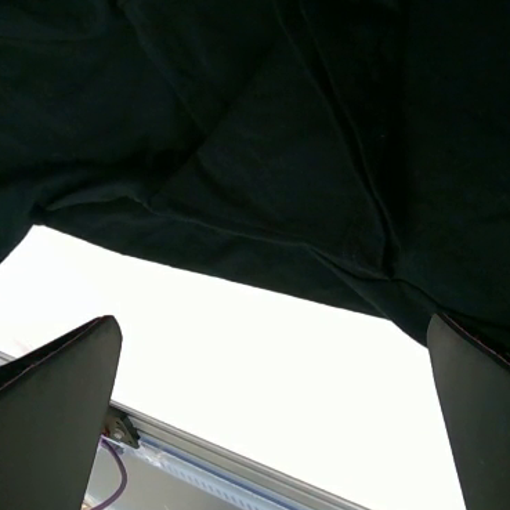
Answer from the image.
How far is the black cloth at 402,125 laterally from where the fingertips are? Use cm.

right by 4.7 cm

